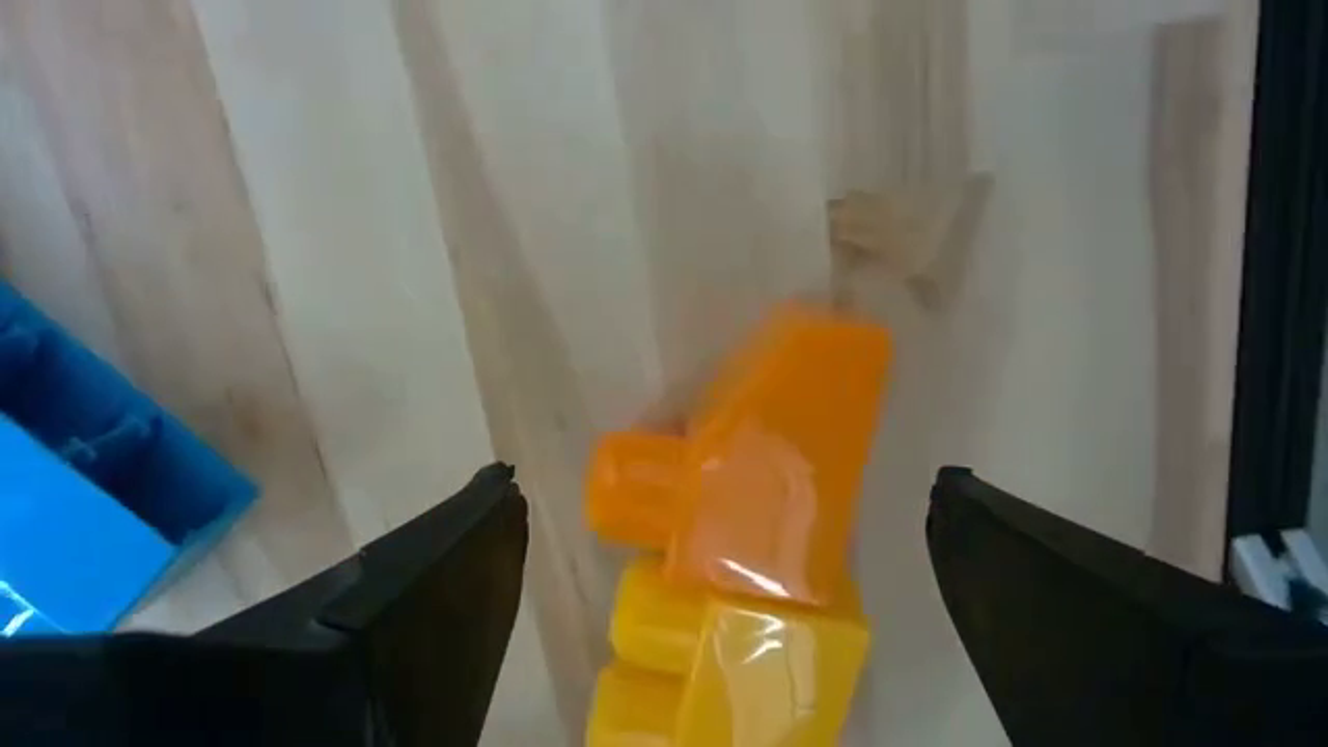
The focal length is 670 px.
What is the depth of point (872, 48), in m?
0.15
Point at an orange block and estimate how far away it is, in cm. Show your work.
Position in the image: (731, 494)
Endpoints: (705, 586), (756, 334)
Size in the image = √((756 − 705)² + (586 − 334)²) = 257 px
Actual size ≈ 5.9 cm
Distance = focal length × actual size ÷ size in the image = 670 × 5.9 ÷ 257 = 15.4 cm
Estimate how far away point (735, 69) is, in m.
0.15
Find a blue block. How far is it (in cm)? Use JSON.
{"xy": [154, 501], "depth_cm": 16.4}
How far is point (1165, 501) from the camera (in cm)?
17.6
